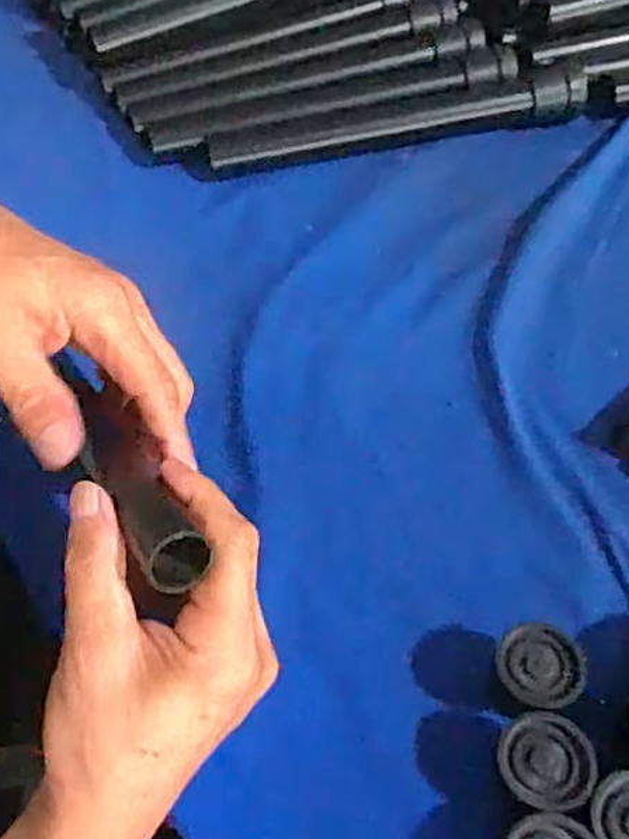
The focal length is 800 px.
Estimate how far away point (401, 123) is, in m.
0.511
